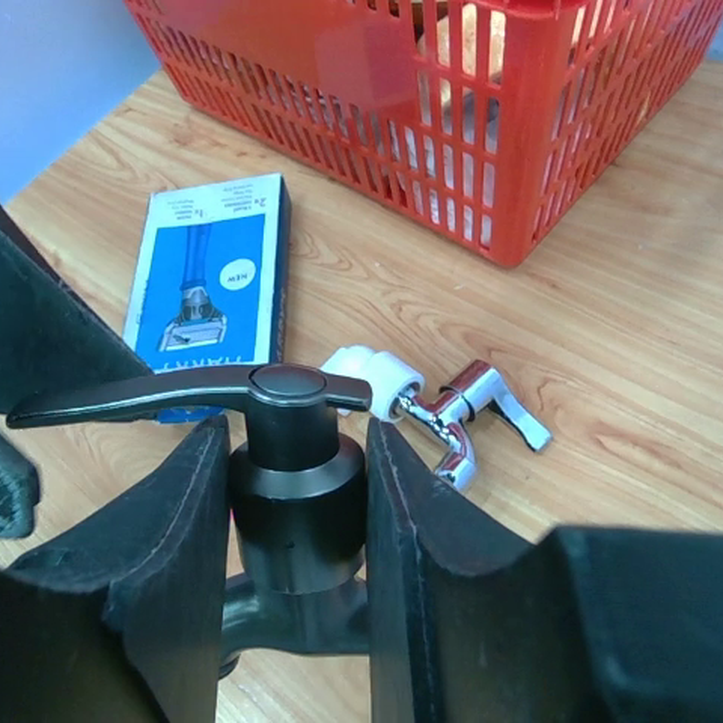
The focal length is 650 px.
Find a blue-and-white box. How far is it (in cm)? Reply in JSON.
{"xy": [207, 297], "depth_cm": 46.7}
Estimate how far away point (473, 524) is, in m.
0.086
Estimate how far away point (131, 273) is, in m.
0.537
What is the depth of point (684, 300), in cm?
41.5
